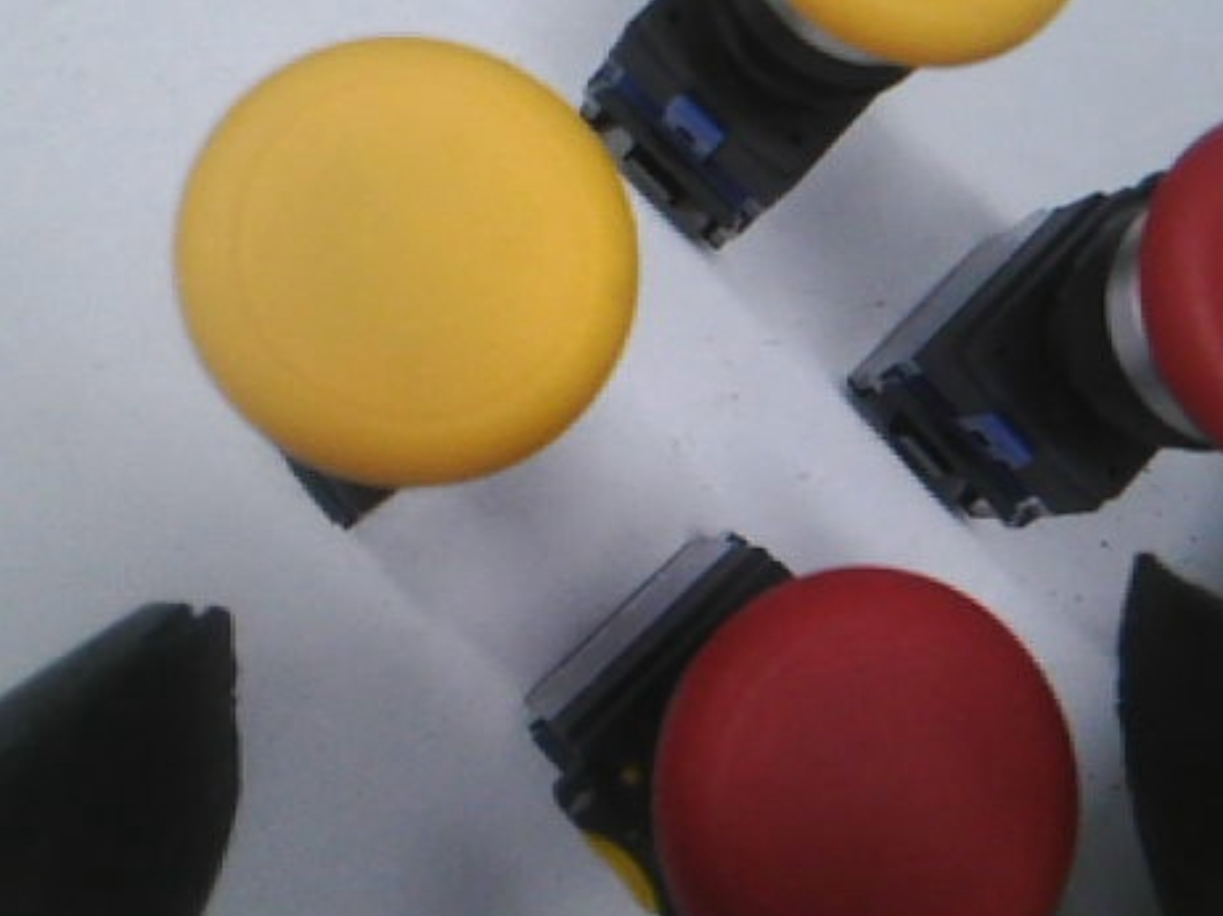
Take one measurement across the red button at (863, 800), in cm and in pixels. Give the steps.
True size ≈ 3.7 cm
Endpoints: (655, 800), (1076, 800)
Size in pixels = 1076 − 655 = 421 px
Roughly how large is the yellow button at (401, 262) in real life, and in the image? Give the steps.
True size ≈ 3.7 cm
Endpoints: (178, 262), (636, 262)
Size in pixels = 636 − 178 = 458 px
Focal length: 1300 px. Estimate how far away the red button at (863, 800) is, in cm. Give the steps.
Distance = focal length × true size / size in pixels = 1300 × 3.7 / 421 = 11.4 cm
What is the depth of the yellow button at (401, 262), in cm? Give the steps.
Distance = focal length × true size / size in pixels = 1300 × 3.7 / 458 = 10.5 cm
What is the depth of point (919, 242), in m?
0.205
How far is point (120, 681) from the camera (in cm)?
9.5
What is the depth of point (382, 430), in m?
0.106
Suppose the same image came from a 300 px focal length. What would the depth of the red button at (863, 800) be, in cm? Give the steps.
Distance = focal length × true size / size in pixels = 300 × 3.7 / 421 = 2.6 cm
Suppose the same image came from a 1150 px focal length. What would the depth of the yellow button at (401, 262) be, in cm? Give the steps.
Distance = focal length × true size / size in pixels = 1150 × 3.7 / 458 = 9.3 cm
